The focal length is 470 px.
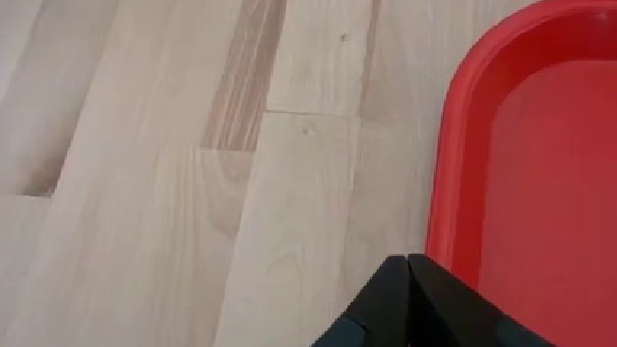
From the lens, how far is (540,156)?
0.615ft

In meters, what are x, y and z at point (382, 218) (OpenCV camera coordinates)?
(0.031, 0.019, 0.195)

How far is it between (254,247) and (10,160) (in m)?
0.134

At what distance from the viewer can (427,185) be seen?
19.6 centimetres

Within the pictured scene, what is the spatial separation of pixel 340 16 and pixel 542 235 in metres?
0.139

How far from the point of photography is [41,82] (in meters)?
0.259

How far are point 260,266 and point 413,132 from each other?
8.7 cm

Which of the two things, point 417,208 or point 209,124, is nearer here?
point 417,208

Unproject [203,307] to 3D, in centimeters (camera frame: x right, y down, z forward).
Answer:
(-4.3, 5.5, 19.8)

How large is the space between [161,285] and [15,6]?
0.188m

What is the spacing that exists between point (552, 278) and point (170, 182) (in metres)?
0.167

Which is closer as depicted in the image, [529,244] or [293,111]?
[529,244]

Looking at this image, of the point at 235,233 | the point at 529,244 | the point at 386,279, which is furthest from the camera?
the point at 235,233

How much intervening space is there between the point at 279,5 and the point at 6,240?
0.170 metres

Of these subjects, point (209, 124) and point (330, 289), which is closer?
point (330, 289)

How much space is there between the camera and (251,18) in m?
0.245

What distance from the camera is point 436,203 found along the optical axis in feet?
0.552

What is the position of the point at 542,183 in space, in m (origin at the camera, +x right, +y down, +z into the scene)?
(0.095, 0.004, 0.184)

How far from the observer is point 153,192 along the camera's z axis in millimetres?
222

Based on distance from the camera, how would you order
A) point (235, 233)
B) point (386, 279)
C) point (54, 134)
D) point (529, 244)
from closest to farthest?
point (386, 279) → point (529, 244) → point (235, 233) → point (54, 134)

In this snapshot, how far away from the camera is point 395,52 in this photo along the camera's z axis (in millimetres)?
221

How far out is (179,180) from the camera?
221 millimetres

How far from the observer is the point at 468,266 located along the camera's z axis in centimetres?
16.7
